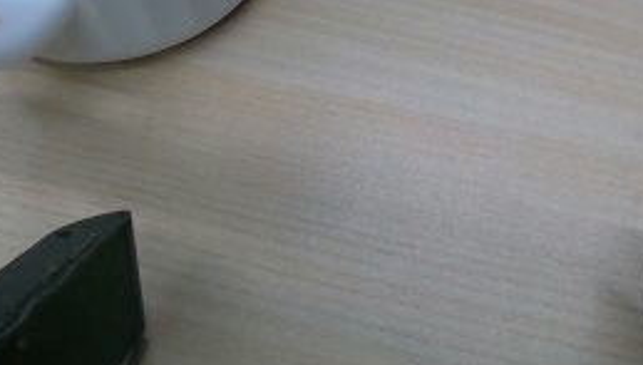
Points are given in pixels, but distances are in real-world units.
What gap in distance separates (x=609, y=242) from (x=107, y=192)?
10.2cm

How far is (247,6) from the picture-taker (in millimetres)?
137

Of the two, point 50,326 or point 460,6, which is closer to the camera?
point 50,326

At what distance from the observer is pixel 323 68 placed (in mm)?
126

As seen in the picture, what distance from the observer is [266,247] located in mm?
106

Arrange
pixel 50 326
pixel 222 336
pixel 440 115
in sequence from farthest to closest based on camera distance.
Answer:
1. pixel 440 115
2. pixel 222 336
3. pixel 50 326

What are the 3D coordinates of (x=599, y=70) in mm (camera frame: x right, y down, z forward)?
(65, -26, 122)

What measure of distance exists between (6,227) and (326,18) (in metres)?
0.08

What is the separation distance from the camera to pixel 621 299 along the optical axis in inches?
3.81

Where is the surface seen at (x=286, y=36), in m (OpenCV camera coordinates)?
(-0.008, -0.035, 0.132)

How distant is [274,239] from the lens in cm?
10.7

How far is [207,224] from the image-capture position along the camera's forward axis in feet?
0.36

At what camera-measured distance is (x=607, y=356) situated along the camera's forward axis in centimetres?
9.2

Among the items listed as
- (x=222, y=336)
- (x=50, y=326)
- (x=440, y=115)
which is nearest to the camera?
(x=50, y=326)

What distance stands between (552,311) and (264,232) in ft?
0.19

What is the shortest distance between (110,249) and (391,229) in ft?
0.17

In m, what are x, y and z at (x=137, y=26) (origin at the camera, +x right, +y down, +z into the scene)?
(-0.038, -0.033, 0.116)

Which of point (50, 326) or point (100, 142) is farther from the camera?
point (100, 142)

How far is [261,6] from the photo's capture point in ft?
0.45

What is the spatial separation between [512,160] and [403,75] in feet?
0.10

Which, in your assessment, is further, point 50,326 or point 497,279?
point 497,279

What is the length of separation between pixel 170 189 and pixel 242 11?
51 mm

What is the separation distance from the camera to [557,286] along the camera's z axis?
9.9cm
